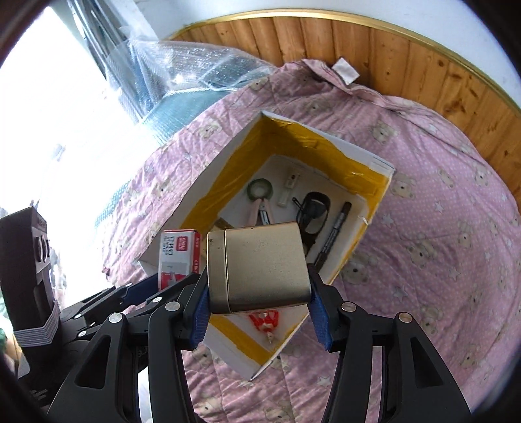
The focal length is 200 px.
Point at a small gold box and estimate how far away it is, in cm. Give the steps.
Position in the image: (257, 269)
Opposite edges: (207, 273), (305, 262)
Size in the image = √((305 - 207)² + (273 - 262)²) = 99 px
True size ≈ 5.0 cm
Distance from the camera = focal length · true size / size in the image = 200 · 5.0 / 99 = 10.1 cm
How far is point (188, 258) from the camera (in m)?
0.158
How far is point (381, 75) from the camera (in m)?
0.318
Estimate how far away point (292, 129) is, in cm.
29.0
